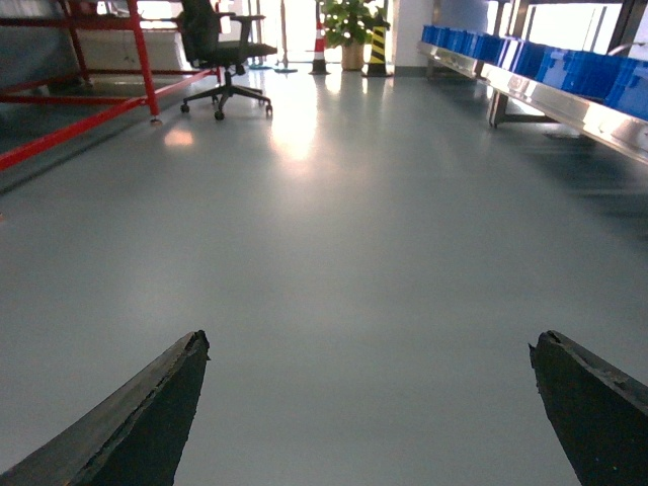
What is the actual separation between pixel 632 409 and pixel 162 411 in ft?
0.28

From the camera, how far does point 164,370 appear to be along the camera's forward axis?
0.267 feet

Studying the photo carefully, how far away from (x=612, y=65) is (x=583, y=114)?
0.856 feet

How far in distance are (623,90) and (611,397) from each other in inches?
64.02

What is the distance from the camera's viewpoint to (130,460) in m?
0.07

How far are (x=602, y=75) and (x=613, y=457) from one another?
6.161 ft

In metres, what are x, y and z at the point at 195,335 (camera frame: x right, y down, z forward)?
(-0.032, 0.020, 0.096)

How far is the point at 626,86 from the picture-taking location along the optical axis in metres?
1.29

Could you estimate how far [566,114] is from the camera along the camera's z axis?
5.051 ft

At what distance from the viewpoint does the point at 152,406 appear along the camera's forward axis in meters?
0.07

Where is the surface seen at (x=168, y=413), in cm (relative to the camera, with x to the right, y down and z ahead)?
(-3.2, 3.2, 8.0)

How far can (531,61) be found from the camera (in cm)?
196.4

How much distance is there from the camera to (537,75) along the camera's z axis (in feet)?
6.17

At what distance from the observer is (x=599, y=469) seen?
0.257 ft

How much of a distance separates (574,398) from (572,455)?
13 mm

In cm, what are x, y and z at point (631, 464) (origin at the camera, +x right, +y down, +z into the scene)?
(5.3, 3.8, 7.1)

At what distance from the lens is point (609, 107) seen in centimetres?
131.7
